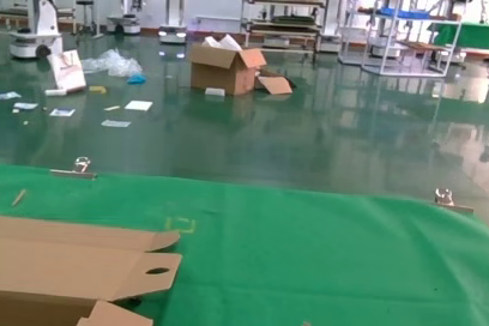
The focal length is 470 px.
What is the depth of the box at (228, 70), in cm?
431.8
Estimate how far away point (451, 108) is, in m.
3.889
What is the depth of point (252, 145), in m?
3.125
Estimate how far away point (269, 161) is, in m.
2.892
